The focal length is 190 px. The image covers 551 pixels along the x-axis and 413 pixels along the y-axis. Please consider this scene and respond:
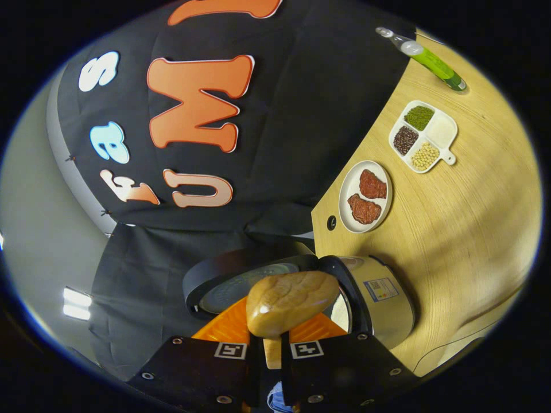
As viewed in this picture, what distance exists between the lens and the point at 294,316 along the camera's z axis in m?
0.078

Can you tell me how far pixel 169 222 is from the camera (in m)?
0.912

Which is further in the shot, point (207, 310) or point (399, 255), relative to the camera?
point (399, 255)

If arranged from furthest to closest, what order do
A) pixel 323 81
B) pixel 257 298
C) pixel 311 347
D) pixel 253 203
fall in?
pixel 253 203 > pixel 323 81 > pixel 257 298 > pixel 311 347

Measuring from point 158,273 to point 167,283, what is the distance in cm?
8.6

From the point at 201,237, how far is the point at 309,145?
81.2cm

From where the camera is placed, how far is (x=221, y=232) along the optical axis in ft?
3.344

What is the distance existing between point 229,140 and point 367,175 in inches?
16.65

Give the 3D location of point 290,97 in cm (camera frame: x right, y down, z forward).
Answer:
(4.4, -33.0, 41.3)

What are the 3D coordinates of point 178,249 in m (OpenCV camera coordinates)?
(-0.551, 0.281, 0.924)

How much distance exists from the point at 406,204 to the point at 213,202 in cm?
72.5

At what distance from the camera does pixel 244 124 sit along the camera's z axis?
0.486 meters

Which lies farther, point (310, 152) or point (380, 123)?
point (310, 152)

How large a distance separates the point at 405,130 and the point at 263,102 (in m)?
0.369

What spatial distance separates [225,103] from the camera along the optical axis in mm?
418

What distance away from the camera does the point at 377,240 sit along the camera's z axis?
39.8 centimetres

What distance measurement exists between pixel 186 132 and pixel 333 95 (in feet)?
1.468

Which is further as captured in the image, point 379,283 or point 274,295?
point 379,283

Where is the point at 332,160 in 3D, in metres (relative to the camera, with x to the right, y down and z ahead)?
(0.201, -0.185, 0.613)

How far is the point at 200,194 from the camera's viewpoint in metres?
0.735

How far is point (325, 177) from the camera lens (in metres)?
0.681

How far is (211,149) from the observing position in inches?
21.77

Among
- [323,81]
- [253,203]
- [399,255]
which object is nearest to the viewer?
[399,255]
